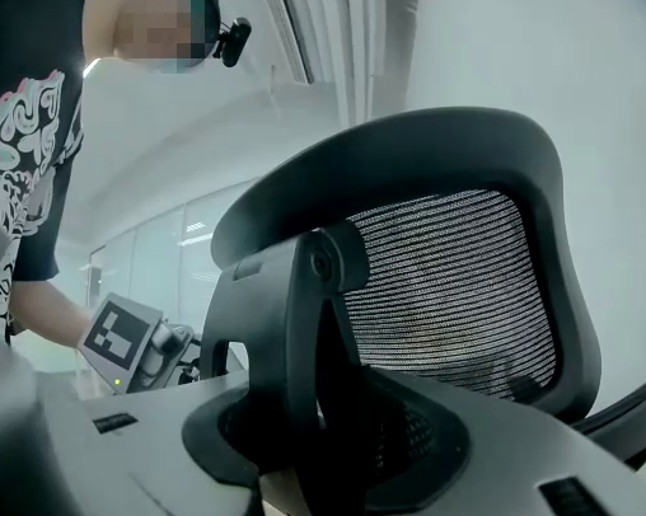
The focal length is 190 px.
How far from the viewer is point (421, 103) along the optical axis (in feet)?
3.513

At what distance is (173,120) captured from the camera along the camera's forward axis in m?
1.756

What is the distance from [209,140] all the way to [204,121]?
0.964 feet

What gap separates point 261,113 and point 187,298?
2.198m

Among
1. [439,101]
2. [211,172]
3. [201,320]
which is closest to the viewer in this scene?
[439,101]

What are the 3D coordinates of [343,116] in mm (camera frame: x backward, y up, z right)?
(-1579, 1339, 188)

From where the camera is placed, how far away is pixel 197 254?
1722 mm

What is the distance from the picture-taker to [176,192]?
6.331 feet

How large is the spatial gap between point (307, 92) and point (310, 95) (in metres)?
0.080

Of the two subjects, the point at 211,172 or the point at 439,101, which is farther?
the point at 211,172

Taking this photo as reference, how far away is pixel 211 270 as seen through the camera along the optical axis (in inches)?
64.90

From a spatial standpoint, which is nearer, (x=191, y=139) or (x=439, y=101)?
(x=439, y=101)

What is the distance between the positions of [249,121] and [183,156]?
37.57 inches

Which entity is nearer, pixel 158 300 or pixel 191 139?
pixel 158 300

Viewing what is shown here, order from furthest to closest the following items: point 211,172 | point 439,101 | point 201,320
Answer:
point 211,172
point 201,320
point 439,101

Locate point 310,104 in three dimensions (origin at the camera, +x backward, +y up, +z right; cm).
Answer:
(-184.5, 172.4, -14.6)

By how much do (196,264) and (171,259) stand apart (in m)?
0.424

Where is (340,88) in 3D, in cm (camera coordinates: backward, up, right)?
(-130.1, 141.2, 13.0)

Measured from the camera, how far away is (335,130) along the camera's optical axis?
1.735m

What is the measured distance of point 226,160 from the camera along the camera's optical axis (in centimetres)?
188.0

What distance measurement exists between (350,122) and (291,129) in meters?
0.616

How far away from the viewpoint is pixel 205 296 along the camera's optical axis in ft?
5.240

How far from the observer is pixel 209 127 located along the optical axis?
1.975 m
